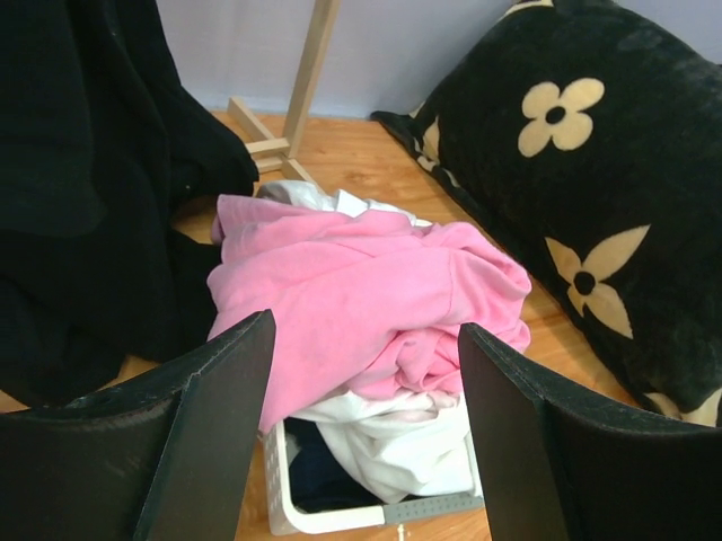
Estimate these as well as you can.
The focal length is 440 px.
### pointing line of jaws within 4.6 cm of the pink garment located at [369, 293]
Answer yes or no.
no

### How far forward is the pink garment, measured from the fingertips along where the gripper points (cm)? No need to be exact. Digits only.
8

